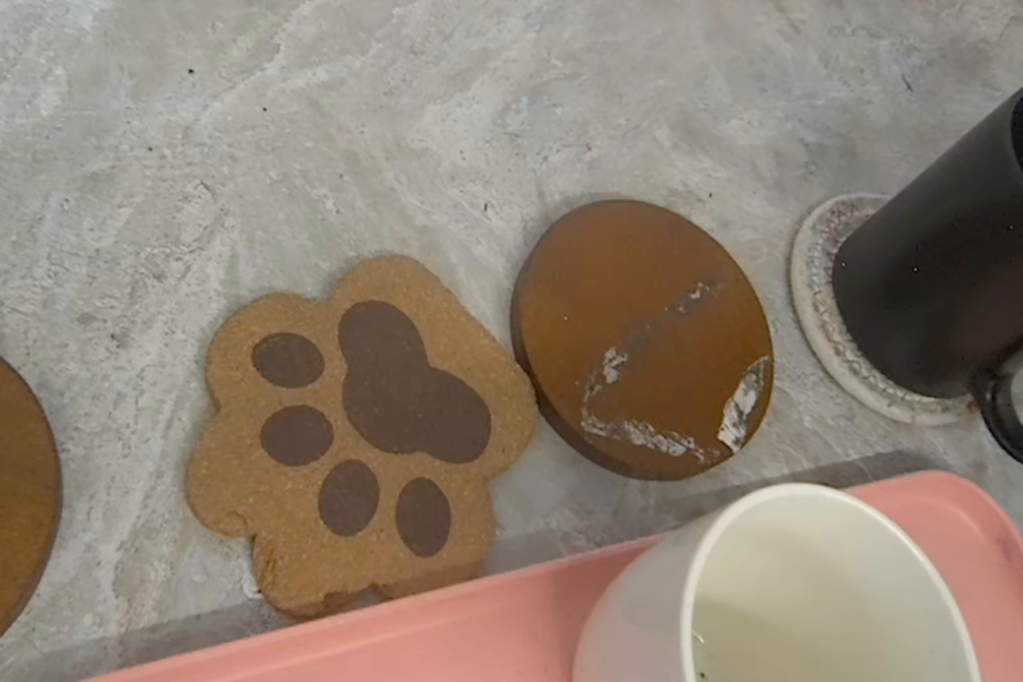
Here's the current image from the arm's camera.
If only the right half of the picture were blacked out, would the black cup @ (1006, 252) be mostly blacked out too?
yes
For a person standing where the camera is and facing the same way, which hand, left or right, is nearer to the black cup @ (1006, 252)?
right
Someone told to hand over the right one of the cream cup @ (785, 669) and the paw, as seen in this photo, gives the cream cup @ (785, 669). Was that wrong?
no
